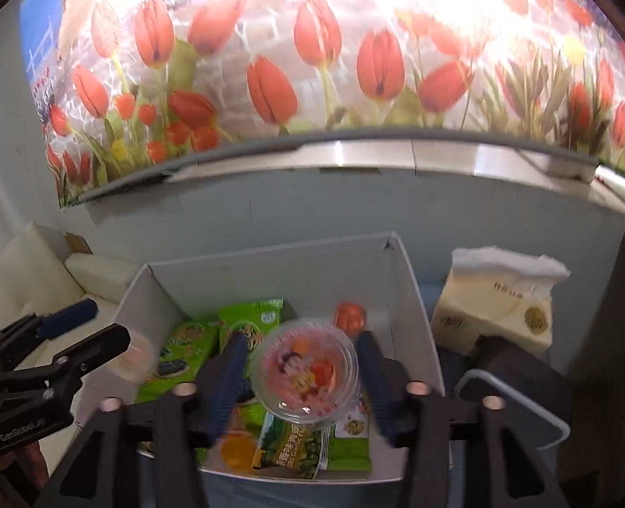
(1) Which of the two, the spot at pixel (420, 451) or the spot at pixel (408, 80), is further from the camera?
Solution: the spot at pixel (408, 80)
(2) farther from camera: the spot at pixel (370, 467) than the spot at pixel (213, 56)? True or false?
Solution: false
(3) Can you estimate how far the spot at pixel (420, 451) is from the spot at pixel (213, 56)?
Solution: 41.6cm
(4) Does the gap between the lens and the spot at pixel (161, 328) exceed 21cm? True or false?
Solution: true
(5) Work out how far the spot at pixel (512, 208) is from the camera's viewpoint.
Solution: 30.7cm
